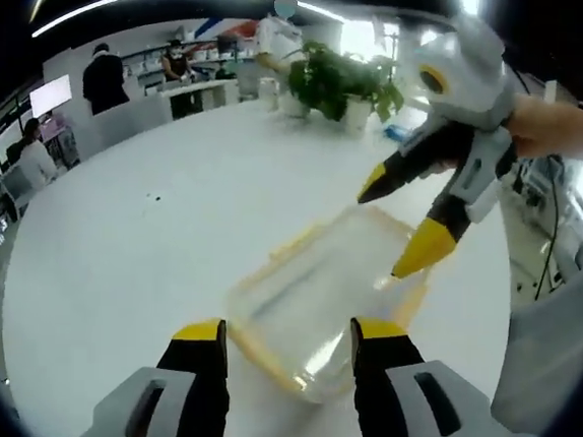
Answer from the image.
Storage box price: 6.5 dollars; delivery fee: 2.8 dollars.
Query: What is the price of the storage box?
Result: 6.5 dollars
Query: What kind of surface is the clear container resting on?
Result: It is resting on a smooth white tabletop.
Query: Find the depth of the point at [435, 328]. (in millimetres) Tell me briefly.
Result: Estimated at 179 millimeters.
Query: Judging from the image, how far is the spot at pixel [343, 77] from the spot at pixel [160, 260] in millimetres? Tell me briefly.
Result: My estimate is 593 millimeters.
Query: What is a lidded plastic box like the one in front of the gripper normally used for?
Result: It is normally used for storing food or other small items.
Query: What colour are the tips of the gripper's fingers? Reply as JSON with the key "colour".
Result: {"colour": "yellow"}
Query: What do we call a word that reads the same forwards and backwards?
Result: A word that reads the same in both directions is called a palindrome.
